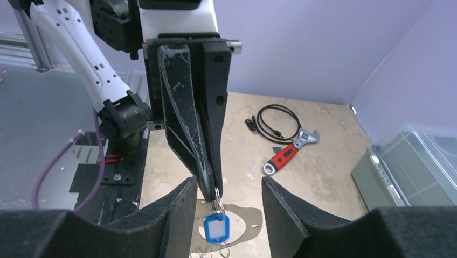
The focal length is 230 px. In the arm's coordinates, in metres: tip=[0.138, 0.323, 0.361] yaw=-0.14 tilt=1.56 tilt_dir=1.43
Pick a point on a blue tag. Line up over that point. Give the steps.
Blue tag: pixel (216, 228)
Going straight down, the gripper lands at: (211, 215)
Offset right in the image ≈ 0.006 m
Offset up in the image ≈ -0.007 m
Image right, in the arm's axes = (cos(yaw), sin(yaw)) = (cos(-0.14), sin(-0.14)) = (0.990, -0.140)
Image up, in the arm's axes = (-sin(yaw), cos(yaw)) = (0.140, 0.990)
Move = offset right · image right + offset up · image up = 0.006 · (0.990, -0.140) + (-0.007) · (0.140, 0.990) = (0.005, -0.008) m
New position = tip + move = (0.138, 0.323) + (0.005, -0.008) = (0.143, 0.315) m
Distance to move = √(0.005² + (-0.008)²) = 0.009 m
Lined up already (within 0.02 m)? 0.009 < 0.02, so yes
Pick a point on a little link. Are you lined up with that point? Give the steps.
Little link: pixel (215, 205)
Going straight down, the gripper lands at: (211, 215)
Offset right in the image ≈ 0.001 m
Offset up in the image ≈ 0.006 m
Image right, in the arm's axes = (cos(yaw), sin(yaw)) = (cos(-0.14), sin(-0.14)) = (0.990, -0.140)
Image up, in the arm's axes = (-sin(yaw), cos(yaw)) = (0.140, 0.990)
Move = offset right · image right + offset up · image up = 0.001 · (0.990, -0.140) + 0.006 · (0.140, 0.990) = (0.002, 0.006) m
New position = tip + move = (0.138, 0.323) + (0.002, 0.006) = (0.140, 0.329) m
Distance to move = √(0.002² + 0.006²) = 0.006 m
Lined up (within 0.02 m)? 0.006 < 0.02, so yes
